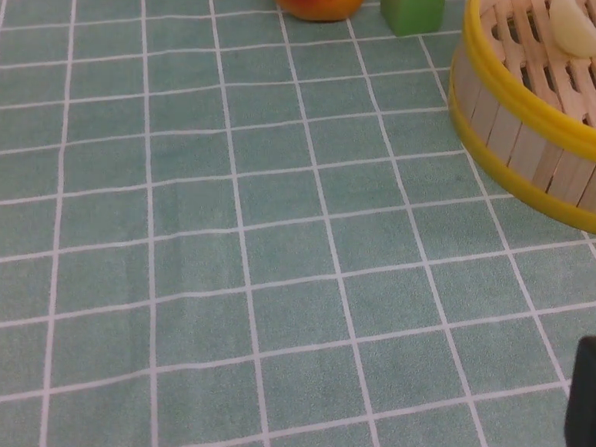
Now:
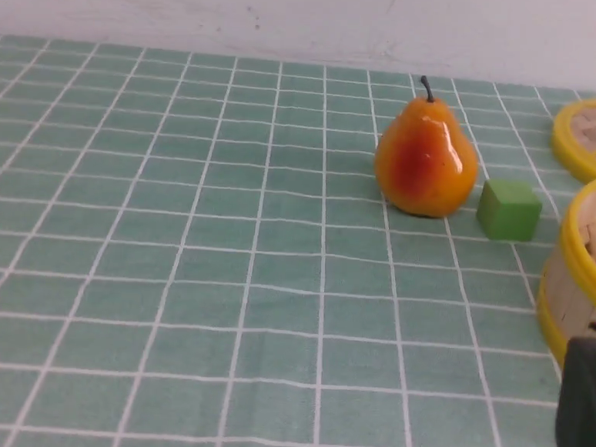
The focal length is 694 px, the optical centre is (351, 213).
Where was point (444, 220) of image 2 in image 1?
[347, 22]
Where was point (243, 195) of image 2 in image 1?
[123, 27]
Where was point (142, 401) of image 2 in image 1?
[65, 279]
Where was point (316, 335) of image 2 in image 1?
[230, 176]
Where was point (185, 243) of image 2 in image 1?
[70, 97]
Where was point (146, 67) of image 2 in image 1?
out of view
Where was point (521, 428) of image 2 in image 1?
[441, 229]
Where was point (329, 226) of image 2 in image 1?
[223, 50]
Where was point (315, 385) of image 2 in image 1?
[237, 228]
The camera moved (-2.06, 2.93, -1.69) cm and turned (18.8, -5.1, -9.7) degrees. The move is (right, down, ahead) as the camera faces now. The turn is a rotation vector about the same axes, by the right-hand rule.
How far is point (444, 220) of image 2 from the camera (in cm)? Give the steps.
In image 1: (347, 22)
Lens distortion: small
Corrected for the turn = (347, 22) rotated by (-18.8, 5.1, 9.7) degrees = (421, 260)
Disparity in y = 260 - 220 = 40 px
Pixels from centre = 260 - 213 = 47 px
Depth = (focal length · move down - pixels from centre · move ahead) / disparity = (694 · 2.93 - 47 · (-1.69)) / 40 = (2033.42 - (-79.43)) / 40 = 2112.85 / 40 = 52.8 cm
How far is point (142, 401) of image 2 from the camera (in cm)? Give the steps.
In image 1: (65, 279)
Lens distortion: small
Corrected for the turn = (65, 279) rotated by (-18.8, 5.1, 9.7) degrees = (89, 469)
Disparity in y = 469 - 401 = 68 px
Pixels from centre = 469 - 213 = 256 px
Depth = (focal length · move down - pixels from centre · move ahead) / disparity = (694 · 2.93 - 256 · (-1.69)) / 68 = (2033.42 - (-432.64)) / 68 = 2466.06 / 68 = 36.3 cm
